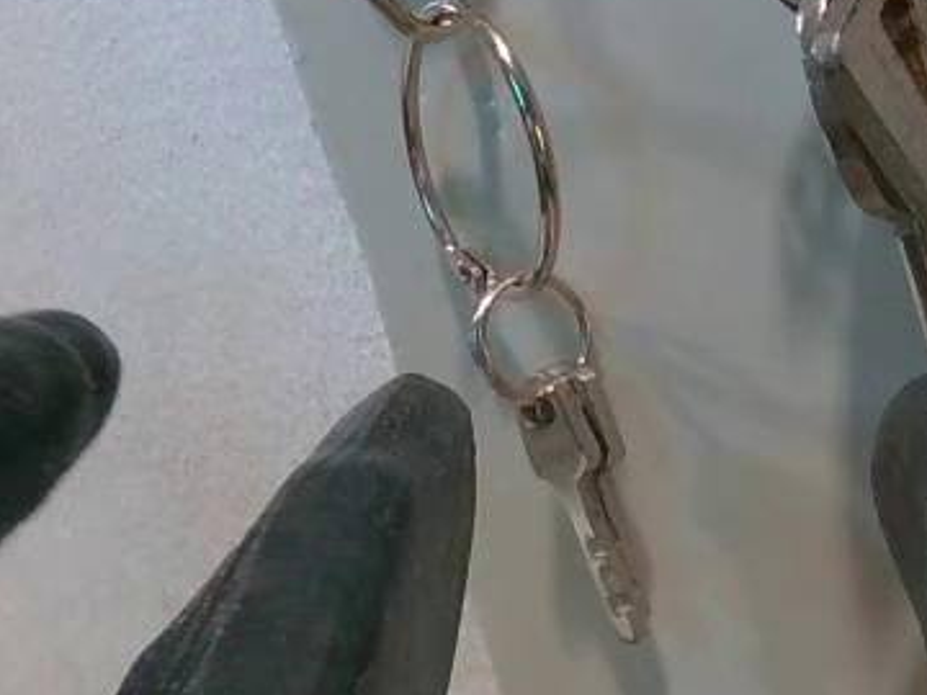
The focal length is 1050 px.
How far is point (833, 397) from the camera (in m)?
0.12
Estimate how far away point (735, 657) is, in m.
0.14
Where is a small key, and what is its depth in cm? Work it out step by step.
Location: (567, 423)
Edges: (549, 372), (638, 639)
Size in the image = √((638 − 549)² + (639 − 372)²) = 281 px
Actual size ≈ 4.1 cm
Depth = focal length × actual size ÷ size in the image = 1050 × 4.1 ÷ 281 = 15.3 cm
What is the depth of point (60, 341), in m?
0.15
